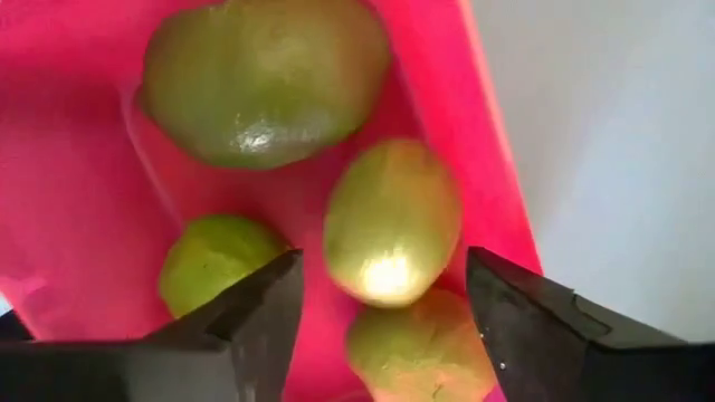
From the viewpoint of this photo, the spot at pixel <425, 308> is 13.2 cm away.
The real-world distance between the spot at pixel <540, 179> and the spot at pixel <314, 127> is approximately 10.0 cm.
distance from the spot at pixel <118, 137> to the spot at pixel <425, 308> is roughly 13.2 cm
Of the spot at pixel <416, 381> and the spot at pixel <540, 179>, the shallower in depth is the spot at pixel <416, 381>.
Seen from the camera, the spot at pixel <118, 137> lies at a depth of 13.7 cm.
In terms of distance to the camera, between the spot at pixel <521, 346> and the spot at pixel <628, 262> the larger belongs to the spot at pixel <628, 262>.
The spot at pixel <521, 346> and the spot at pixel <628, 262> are 12.1 cm apart.
